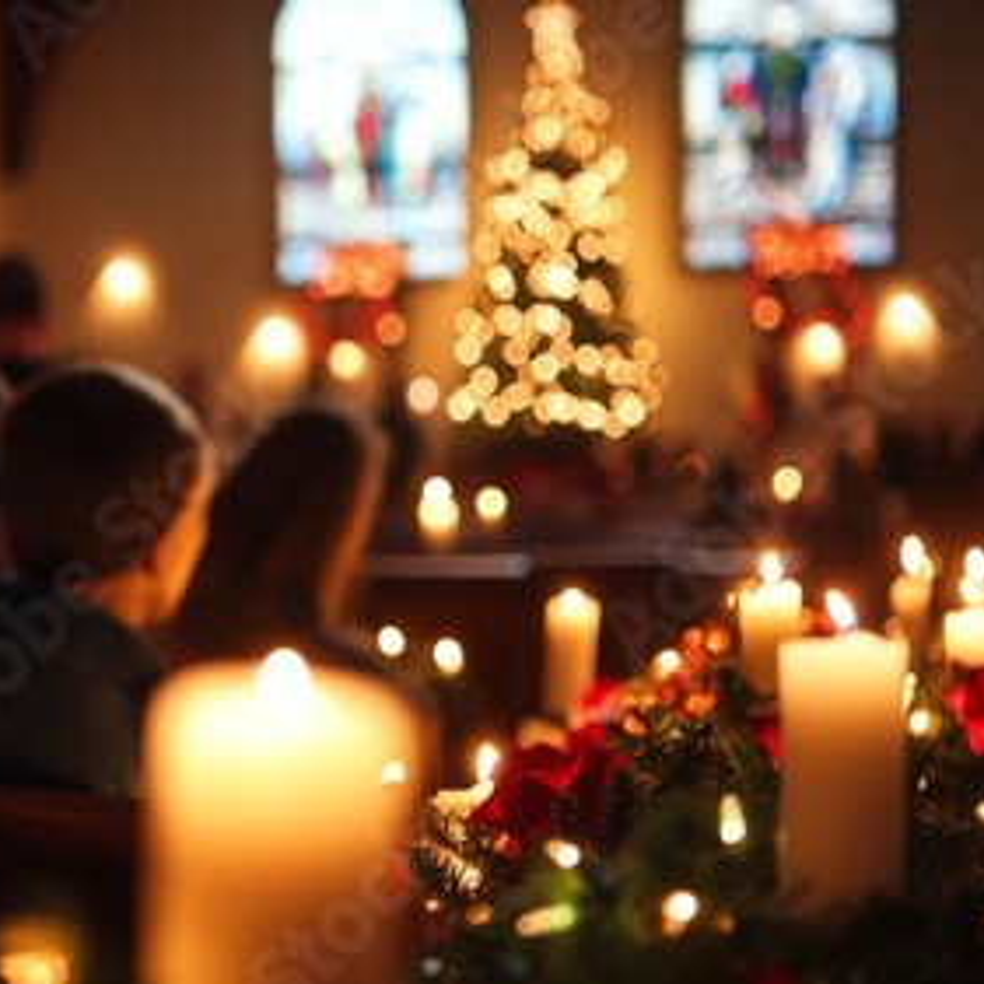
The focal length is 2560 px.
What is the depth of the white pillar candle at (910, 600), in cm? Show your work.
Opposite edges: (925, 546), (910, 663)
Physical size: about 10.9 cm
Apparent size = sqrt((925 - 910)^2 + (663 - 546)^2) = 118 px
Depth = focal length * physical size / apparent size = 2560 * 10.9 / 118 = 236.5 cm
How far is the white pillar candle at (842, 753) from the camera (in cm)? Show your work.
Opposite edges: (838, 592), (838, 910)
Physical size: about 12.8 cm
Apparent size = 910 - 592 = 318 px
Depth = focal length * physical size / apparent size = 2560 * 12.8 / 318 = 103.0 cm
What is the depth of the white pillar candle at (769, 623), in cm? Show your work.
Opposite edges: (766, 552), (773, 694)
Physical size: about 10.2 cm
Apparent size = sqrt((773 - 766)^2 + (694 - 552)^2) = 142 px
Depth = focal length * physical size / apparent size = 2560 * 10.2 / 142 = 183.9 cm
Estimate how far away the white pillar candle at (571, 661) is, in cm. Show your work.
Opposite edges: (572, 587), (571, 720)
Physical size: about 14.7 cm
Apparent size = sqrt((572 - 571)^2 + (720 - 587)^2) = 133 px
Depth = focal length * physical size / apparent size = 2560 * 14.7 / 133 = 282.9 cm
